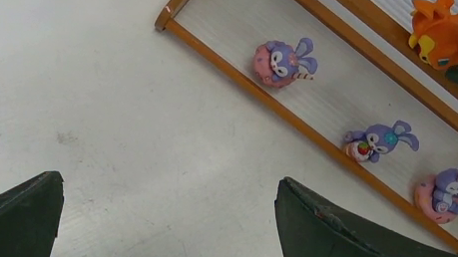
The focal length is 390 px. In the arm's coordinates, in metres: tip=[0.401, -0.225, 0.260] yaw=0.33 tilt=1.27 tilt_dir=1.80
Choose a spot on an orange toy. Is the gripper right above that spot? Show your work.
Orange toy: pixel (443, 37)
Spot straight below the gripper: (94, 246)
Gap right in the image ≈ 0.248 m
Gap up in the image ≈ 0.159 m
Image right, in the arm's axes = (cos(yaw), sin(yaw)) = (cos(0.33), sin(0.33)) = (0.946, 0.324)
Image up, in the arm's axes = (-sin(yaw), cos(yaw)) = (-0.324, 0.946)
Move = gap right * image right + gap up * image up = 0.248 * (0.946, 0.324) + 0.159 * (-0.324, 0.946) = (0.183, 0.231) m
Goal = tip + move = (0.401, -0.225) + (0.183, 0.231) = (0.584, 0.006) m
Distance to move = sqrt(0.183^2 + 0.231^2) = 0.295 m
Lined up (within 0.02 m)? 0.295 >= 0.02, so no
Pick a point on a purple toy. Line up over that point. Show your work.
Purple toy: pixel (365, 144)
Spot straight below the gripper: (94, 246)
Gap right in the image ≈ 0.302 m
Gap up in the image ≈ 0.125 m
Image right, in the arm's axes = (cos(yaw), sin(yaw)) = (cos(0.33), sin(0.33)) = (0.946, 0.324)
Image up, in the arm's axes = (-sin(yaw), cos(yaw)) = (-0.324, 0.946)
Move = gap right * image right + gap up * image up = 0.302 * (0.946, 0.324) + 0.125 * (-0.324, 0.946) = (0.245, 0.216) m
Goal = tip + move = (0.401, -0.225) + (0.245, 0.216) = (0.646, -0.009) m
Distance to move = sqrt(0.245^2 + 0.216^2) = 0.327 m
Lined up already (within 0.02 m)? 0.327 >= 0.02, so no
